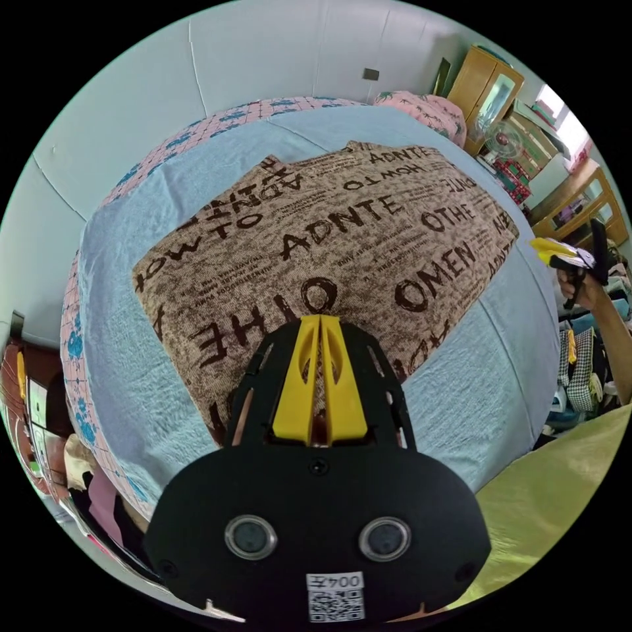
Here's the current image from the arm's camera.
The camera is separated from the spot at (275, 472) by 4 centimetres.
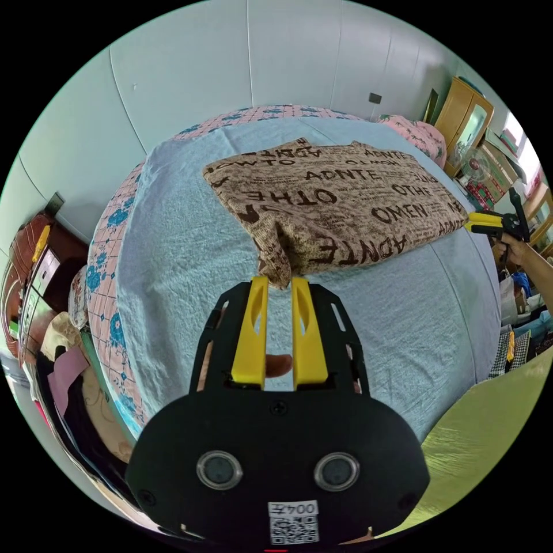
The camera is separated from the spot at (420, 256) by 29 centimetres.
